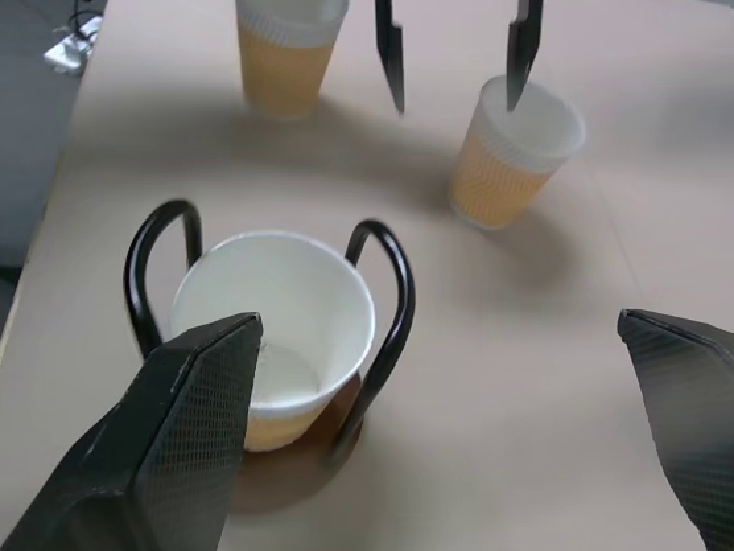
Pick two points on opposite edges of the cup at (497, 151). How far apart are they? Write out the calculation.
Actual size ≈ 6.0 cm
Edge pixels: (465, 141), (555, 171)
Apparent size = √((555 − 465)² + (171 − 141)²) = 95 px
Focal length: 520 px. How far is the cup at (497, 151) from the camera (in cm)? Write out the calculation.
Depth = focal length × actual size ÷ apparent size = 520 × 6.0 ÷ 95 = 32.8 cm
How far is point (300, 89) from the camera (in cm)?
35.6
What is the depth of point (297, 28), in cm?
31.3
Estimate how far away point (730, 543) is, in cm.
7.1
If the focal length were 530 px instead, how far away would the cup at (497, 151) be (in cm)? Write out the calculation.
Depth = focal length × actual size ÷ apparent size = 530 × 6.0 ÷ 95 = 33.5 cm
